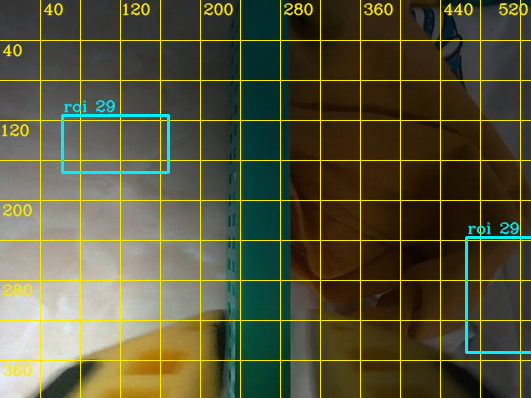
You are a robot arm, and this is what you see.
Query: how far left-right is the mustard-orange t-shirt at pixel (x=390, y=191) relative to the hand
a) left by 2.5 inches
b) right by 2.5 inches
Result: b) right by 2.5 inches
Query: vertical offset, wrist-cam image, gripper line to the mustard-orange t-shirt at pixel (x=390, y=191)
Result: up by 0.2 inches
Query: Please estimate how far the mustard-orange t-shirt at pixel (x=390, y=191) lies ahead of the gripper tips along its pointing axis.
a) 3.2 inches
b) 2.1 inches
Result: a) 3.2 inches
